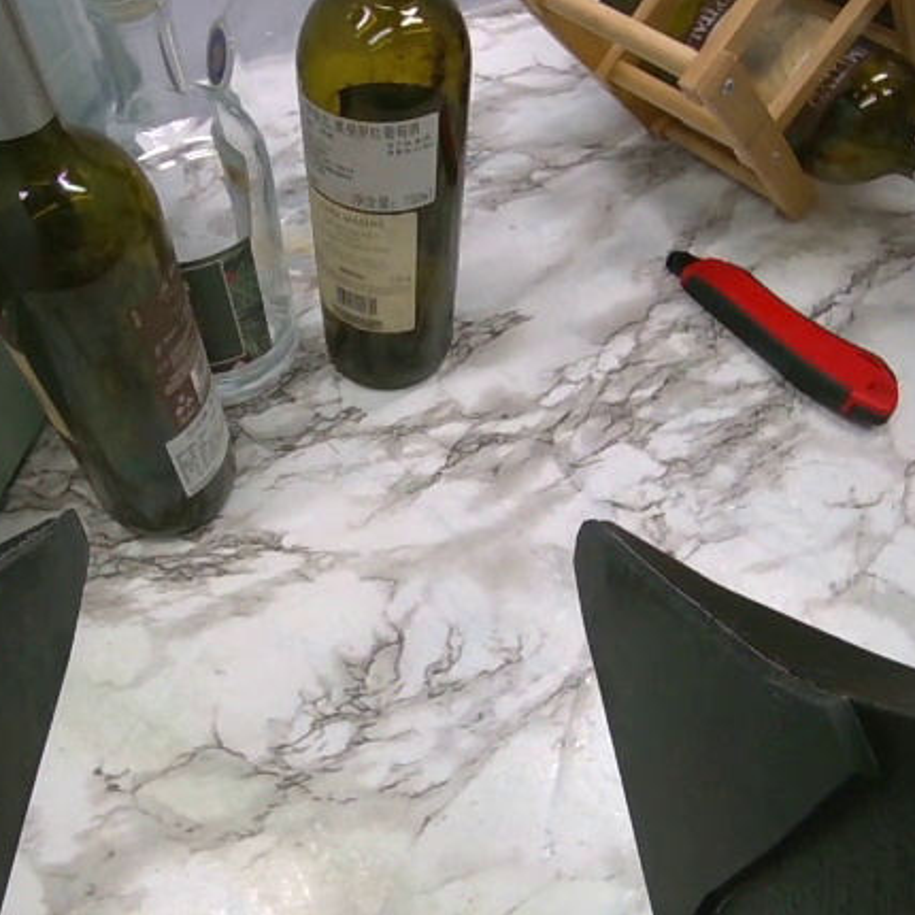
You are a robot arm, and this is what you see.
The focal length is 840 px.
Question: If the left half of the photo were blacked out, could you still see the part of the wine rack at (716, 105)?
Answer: yes

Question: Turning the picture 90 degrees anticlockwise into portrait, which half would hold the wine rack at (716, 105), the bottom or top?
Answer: top

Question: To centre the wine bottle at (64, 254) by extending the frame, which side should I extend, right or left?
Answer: left

